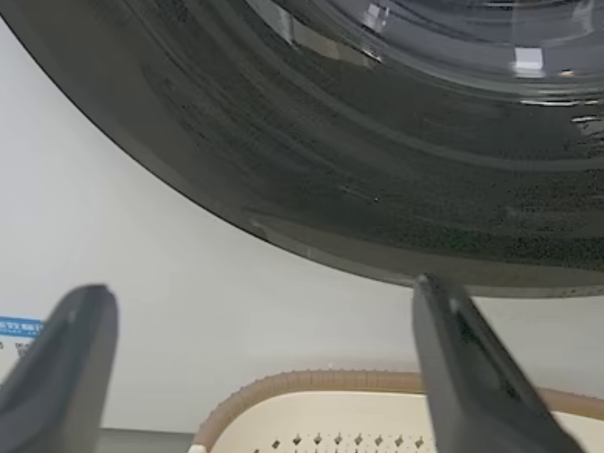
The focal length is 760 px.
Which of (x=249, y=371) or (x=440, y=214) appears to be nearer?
(x=440, y=214)

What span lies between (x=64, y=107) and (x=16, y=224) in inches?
3.37

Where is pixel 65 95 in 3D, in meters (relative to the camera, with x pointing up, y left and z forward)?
(0.052, 0.094, 0.297)

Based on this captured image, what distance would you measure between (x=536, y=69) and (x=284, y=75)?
4.48 inches

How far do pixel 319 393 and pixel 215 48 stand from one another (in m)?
0.219

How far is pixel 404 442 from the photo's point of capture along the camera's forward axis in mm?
457

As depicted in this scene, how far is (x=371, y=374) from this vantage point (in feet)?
1.400

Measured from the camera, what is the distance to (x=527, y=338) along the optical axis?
0.444 meters

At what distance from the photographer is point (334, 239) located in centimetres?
34.1

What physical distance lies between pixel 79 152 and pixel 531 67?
208 mm

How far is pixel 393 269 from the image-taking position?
0.353m

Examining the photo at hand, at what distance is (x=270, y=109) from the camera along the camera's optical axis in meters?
0.302

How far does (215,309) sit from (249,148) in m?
0.148

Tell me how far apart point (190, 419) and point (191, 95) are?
0.938 ft

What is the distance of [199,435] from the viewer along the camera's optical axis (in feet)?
1.299

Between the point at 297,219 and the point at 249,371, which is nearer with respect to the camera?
the point at 297,219

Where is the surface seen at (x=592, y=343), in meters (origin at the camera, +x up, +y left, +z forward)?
(-0.068, -0.167, 0.448)

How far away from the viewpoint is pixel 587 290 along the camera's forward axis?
353 millimetres

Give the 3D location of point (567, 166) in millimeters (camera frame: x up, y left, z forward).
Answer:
(25, -111, 320)

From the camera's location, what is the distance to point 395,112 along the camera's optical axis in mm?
312
